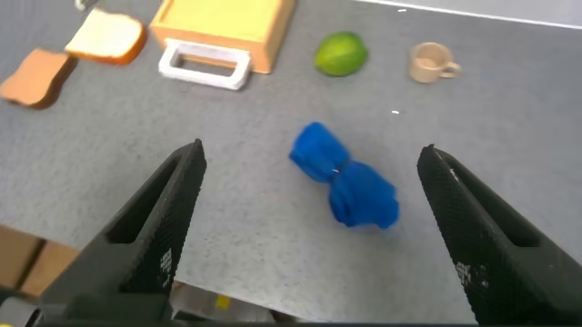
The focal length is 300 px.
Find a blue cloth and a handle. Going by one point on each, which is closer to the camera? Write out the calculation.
Blue cloth: at (362, 201), depth ≈ 38.2 cm
Handle: at (178, 46), depth ≈ 49.4 cm
Comparison: 38.2 < 49.4
Answer: blue cloth
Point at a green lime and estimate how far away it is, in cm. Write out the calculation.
Pixel: (342, 53)
Edges: (323, 72), (358, 36)
Size in pixels = sqrt((358 - 323)^2 + (72 - 36)^2) = 50 px
True size ≈ 7.4 cm
Distance from the camera = focal length * true size / size in pixels = 300 * 7.4 / 50 = 44.4 cm
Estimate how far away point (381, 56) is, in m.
0.51
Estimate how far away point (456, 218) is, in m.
0.10
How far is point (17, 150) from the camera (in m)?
0.50
